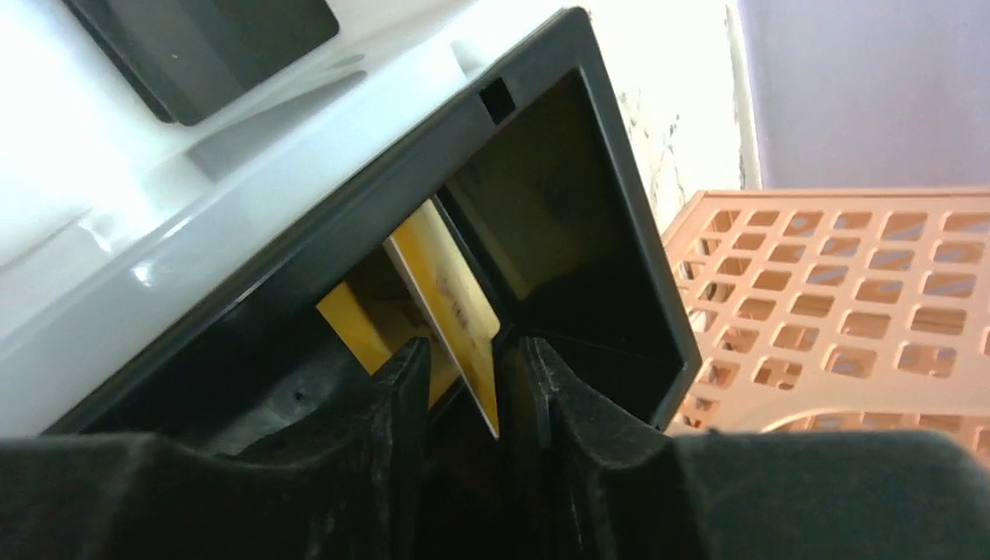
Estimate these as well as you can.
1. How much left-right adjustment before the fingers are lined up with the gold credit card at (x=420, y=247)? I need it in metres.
Roughly 0.019m left.
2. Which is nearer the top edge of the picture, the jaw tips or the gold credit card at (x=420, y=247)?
The gold credit card at (x=420, y=247) is nearer the top of the picture than the jaw tips.
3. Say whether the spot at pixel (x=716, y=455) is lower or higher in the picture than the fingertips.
The spot at pixel (x=716, y=455) is lower in the picture.
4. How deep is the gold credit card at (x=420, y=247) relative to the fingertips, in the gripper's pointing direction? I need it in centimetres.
Around 3.9cm to go.
